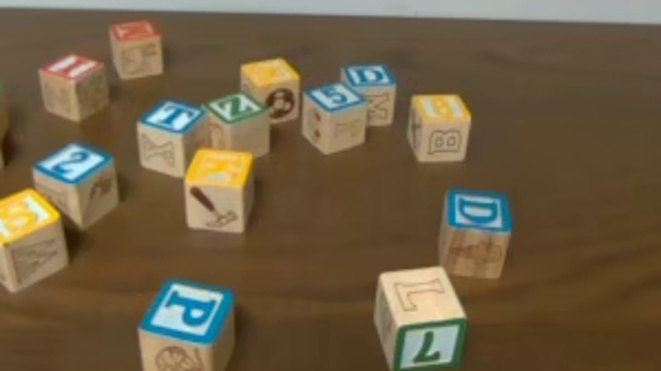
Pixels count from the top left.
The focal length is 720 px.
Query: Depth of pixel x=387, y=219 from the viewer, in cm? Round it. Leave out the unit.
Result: 39
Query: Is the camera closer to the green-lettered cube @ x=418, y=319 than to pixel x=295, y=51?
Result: Yes.
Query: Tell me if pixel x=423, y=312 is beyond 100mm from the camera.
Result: Yes.
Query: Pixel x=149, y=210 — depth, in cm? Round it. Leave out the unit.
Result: 39
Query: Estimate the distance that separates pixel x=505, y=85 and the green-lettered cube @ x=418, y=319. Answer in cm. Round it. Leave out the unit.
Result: 28
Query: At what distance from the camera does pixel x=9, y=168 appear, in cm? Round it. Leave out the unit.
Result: 42
